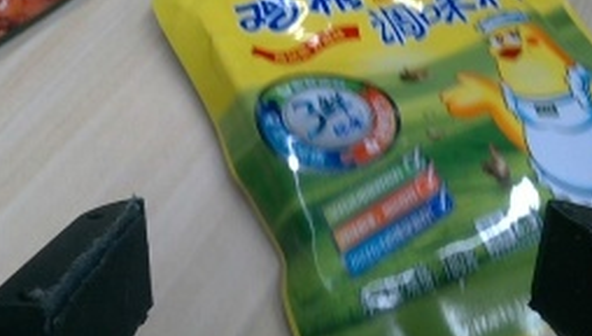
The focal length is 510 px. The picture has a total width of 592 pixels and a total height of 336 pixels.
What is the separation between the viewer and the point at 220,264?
14.5 cm

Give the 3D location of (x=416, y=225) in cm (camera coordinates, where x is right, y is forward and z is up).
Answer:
(3.1, 12.9, -1.5)

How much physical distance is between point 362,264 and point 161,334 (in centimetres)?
5.7

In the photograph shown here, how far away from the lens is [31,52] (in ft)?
0.597

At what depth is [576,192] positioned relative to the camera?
137 mm

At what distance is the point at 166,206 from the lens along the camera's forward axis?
0.153 metres

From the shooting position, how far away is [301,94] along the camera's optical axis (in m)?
0.155

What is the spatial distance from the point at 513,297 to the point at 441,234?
0.077ft

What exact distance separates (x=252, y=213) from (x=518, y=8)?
118 millimetres

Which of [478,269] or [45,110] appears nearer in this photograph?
[478,269]

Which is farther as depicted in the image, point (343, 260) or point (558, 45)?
point (558, 45)

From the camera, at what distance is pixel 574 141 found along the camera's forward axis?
0.483 feet

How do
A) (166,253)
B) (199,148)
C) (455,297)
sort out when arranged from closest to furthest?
1. (455,297)
2. (166,253)
3. (199,148)

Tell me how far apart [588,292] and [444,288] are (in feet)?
0.151

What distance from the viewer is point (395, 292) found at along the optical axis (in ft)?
0.404

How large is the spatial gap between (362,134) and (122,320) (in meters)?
0.086

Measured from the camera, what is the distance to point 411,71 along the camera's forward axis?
16.4 centimetres

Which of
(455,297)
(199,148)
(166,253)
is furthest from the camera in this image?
(199,148)

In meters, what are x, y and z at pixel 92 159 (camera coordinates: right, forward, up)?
(-0.064, 0.160, 0.002)

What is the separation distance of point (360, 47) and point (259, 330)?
0.096m

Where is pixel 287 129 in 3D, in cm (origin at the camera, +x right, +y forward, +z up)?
(-0.2, 14.5, 1.1)

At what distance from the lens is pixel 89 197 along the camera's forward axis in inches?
6.03

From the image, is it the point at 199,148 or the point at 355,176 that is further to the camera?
the point at 199,148
